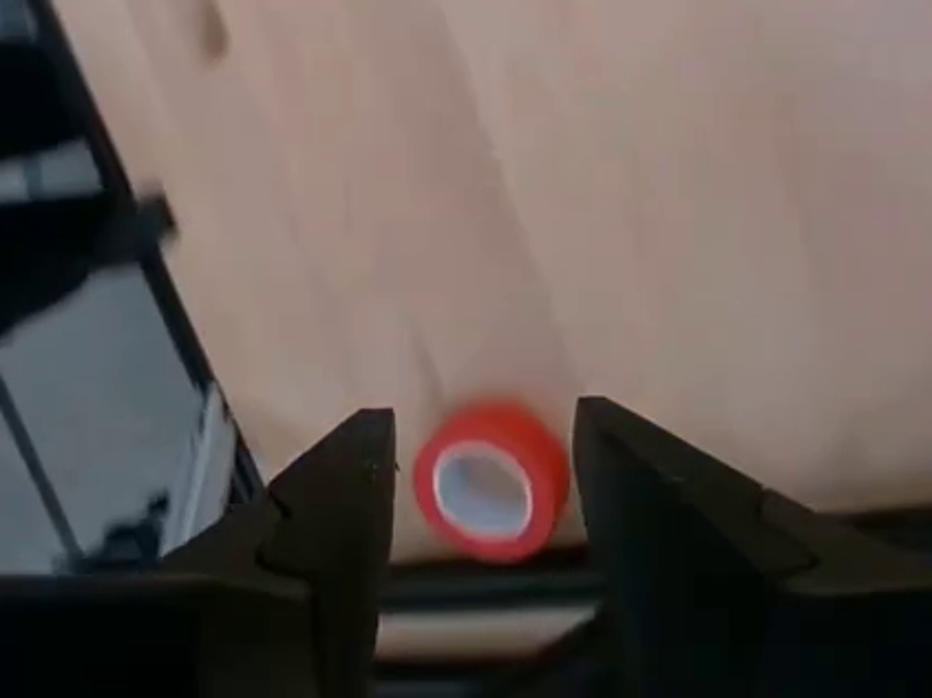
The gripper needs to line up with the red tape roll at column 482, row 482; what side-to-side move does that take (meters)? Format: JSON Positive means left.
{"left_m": -0.017}
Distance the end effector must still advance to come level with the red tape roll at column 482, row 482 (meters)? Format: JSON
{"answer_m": 0.147}
